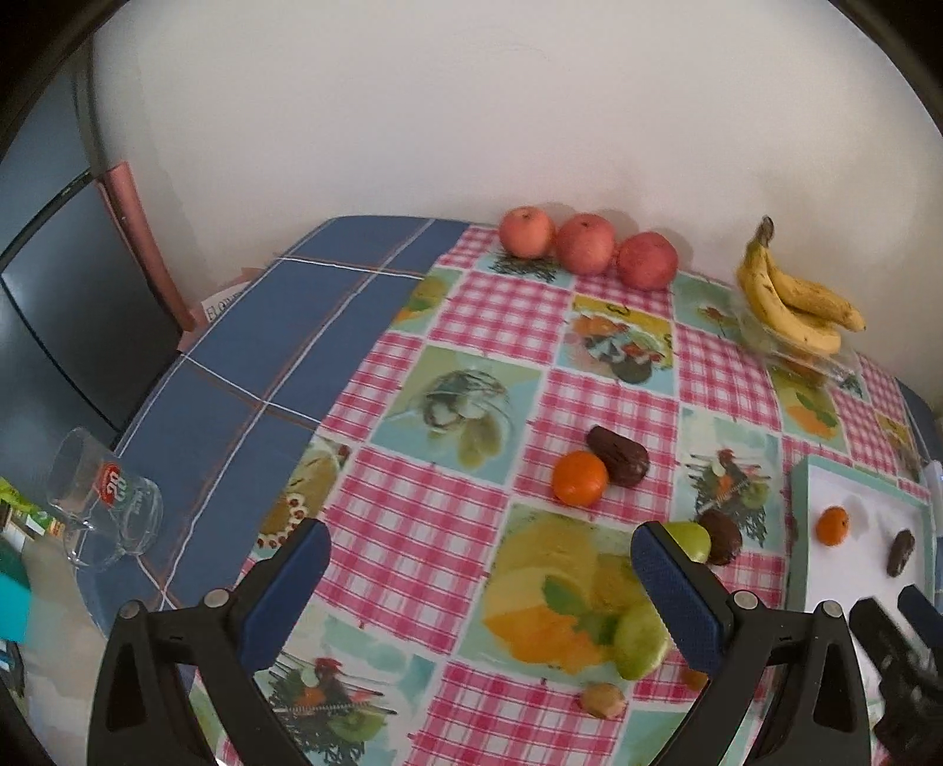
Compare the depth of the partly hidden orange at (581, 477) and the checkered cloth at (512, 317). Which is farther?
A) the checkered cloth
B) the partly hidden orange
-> A
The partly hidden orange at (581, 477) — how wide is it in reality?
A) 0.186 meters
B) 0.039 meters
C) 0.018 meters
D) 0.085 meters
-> B
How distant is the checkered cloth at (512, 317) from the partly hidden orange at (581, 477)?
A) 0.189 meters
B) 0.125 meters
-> A
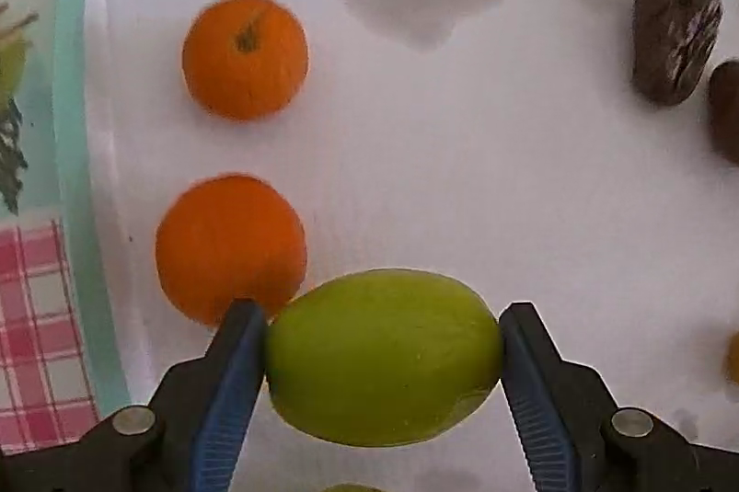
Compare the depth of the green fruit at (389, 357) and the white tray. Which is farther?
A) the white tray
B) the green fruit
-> A
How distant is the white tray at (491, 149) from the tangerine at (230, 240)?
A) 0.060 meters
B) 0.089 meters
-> B
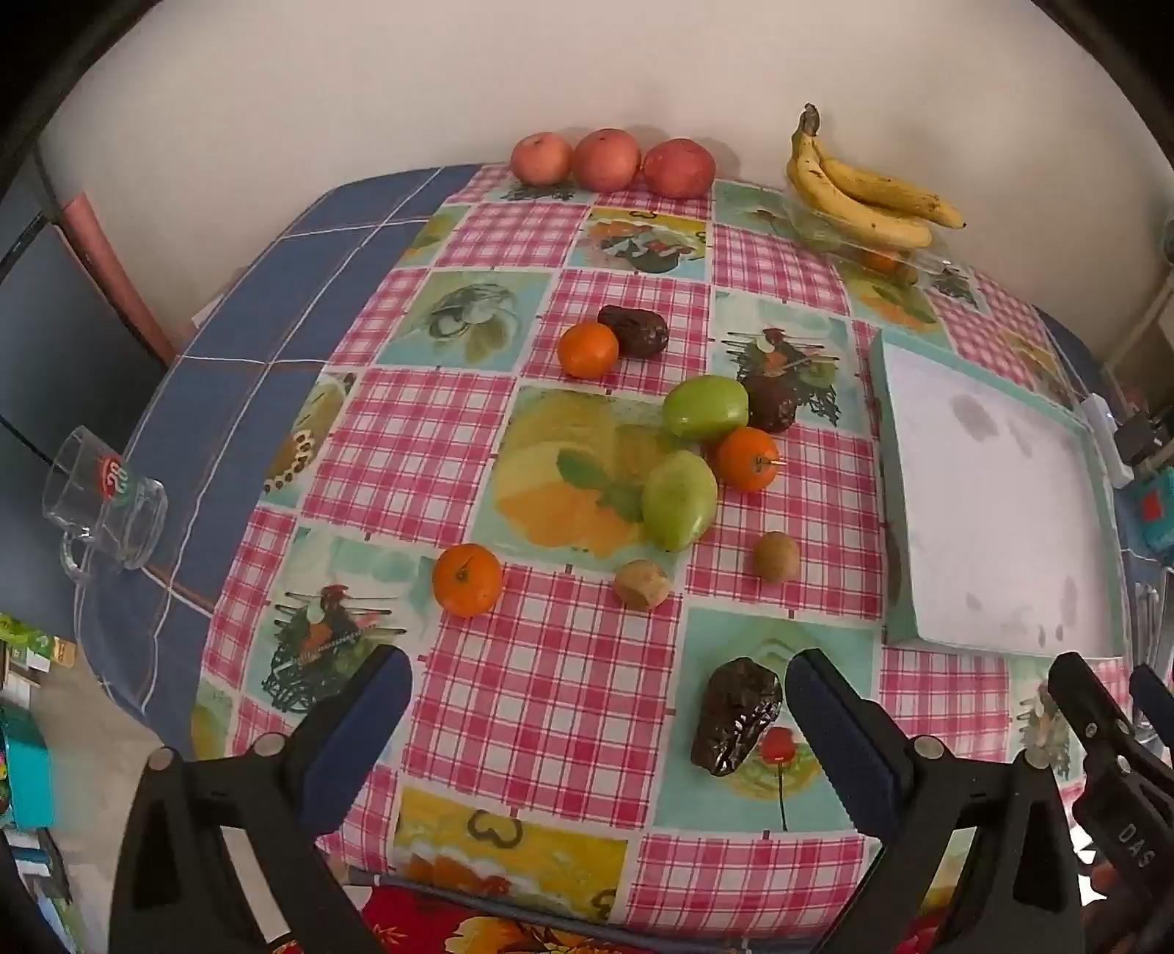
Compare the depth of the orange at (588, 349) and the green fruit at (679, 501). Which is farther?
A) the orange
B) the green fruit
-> A
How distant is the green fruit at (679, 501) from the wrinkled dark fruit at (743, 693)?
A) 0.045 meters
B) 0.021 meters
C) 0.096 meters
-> C
